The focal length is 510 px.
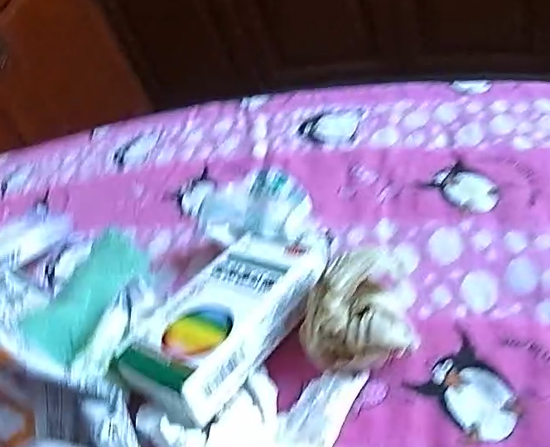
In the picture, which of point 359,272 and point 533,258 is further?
point 533,258

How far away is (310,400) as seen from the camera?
21.3 cm

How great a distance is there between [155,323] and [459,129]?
24.1 centimetres

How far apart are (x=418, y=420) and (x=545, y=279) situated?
0.099 metres

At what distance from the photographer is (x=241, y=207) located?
0.963 feet

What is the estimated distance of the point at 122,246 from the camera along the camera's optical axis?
0.977 ft

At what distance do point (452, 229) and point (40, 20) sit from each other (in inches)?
50.82

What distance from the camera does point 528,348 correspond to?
0.673ft

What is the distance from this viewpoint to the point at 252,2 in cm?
128.3

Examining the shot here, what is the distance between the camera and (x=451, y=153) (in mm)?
323

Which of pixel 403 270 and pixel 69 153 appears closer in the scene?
pixel 403 270

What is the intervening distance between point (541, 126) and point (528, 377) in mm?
199

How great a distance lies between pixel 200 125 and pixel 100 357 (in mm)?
278

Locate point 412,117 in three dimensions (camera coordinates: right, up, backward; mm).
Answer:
(99, 82, -367)

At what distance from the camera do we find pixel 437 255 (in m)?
0.264

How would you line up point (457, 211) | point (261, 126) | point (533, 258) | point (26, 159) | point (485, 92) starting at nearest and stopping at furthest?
point (533, 258) → point (457, 211) → point (485, 92) → point (261, 126) → point (26, 159)

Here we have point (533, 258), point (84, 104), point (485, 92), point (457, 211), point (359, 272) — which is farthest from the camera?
point (84, 104)

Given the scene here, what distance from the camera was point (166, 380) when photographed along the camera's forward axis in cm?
20.5

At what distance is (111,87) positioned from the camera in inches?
57.24

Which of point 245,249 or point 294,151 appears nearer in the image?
point 245,249

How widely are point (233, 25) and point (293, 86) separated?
0.250 metres

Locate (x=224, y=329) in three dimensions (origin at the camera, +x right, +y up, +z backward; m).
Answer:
(-0.023, -0.046, -0.223)

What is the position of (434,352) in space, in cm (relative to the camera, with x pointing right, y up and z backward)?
(7.3, -5.8, -22.1)
